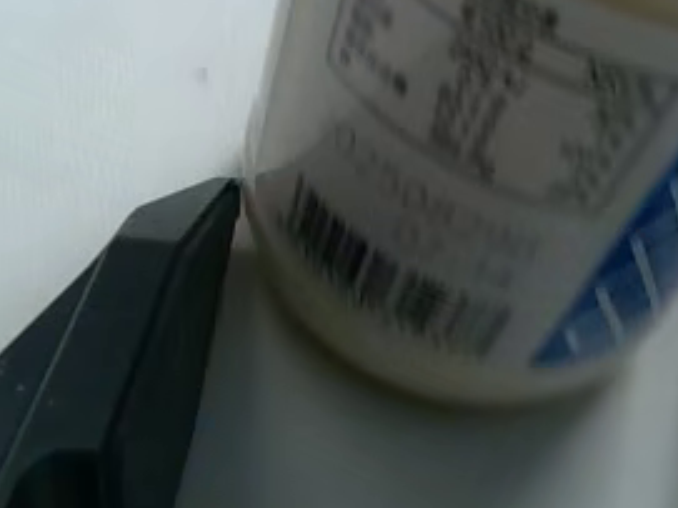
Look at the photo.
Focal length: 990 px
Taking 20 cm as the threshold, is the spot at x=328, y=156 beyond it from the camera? No.
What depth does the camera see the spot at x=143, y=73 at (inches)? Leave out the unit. 5.2
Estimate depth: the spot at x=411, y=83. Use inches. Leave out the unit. 3.0
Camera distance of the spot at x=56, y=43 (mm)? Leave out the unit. 130
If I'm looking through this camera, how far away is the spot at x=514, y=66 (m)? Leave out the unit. 0.070
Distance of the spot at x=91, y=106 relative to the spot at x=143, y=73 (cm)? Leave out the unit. 0.9
